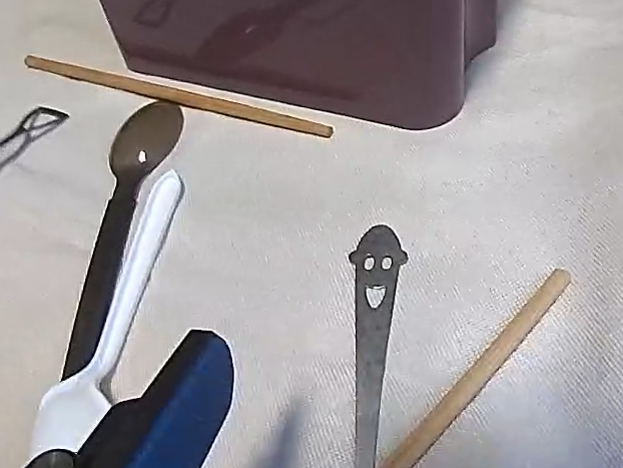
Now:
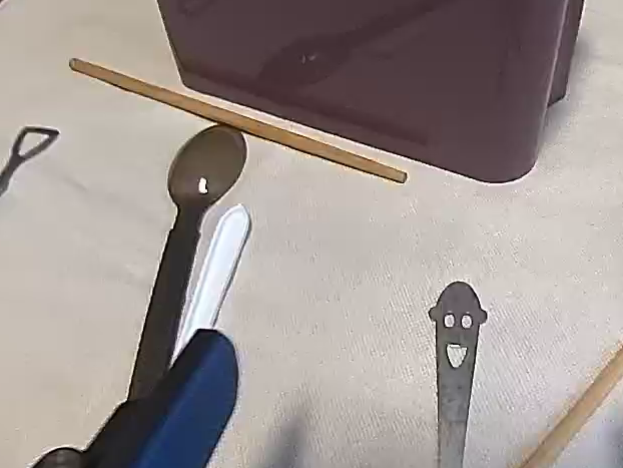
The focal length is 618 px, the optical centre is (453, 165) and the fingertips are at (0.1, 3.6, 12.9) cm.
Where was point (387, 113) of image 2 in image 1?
[316, 75]
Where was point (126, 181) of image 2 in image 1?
[71, 161]
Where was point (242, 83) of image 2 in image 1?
[182, 61]
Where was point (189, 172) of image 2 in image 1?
[129, 146]
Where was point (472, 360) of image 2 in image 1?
[391, 300]
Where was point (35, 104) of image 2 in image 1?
out of view
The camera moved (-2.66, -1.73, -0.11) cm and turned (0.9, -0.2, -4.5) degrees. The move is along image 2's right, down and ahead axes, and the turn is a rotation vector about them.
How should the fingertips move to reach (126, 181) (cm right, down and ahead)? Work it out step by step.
Match in image 1: (71, 161)
Lens distortion: too large to triangulate
Estimated depth ≈ 23.1 cm
Right of the camera ≈ -13.6 cm
Down from the camera ≈ 0.7 cm
Offset = (right, down, depth) − fingertips = (-13.6, 0.7, 23.1) − (0.1, 3.6, 12.9) = (-13.7, -2.9, 10.2) cm
Would closing now pinch that exact spot? no
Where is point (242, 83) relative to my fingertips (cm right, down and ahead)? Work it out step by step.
Match in image 1: (182, 61)
Lens distortion: too large to triangulate
Estimated depth ≈ 25.8 cm
Right of the camera ≈ -9.2 cm
Down from the camera ≈ -3.6 cm
Offset = (right, down, depth) − fingertips = (-9.2, -3.6, 25.8) − (0.1, 3.6, 12.9) = (-9.3, -7.2, 12.9) cm
Would closing now pinch that exact spot? no
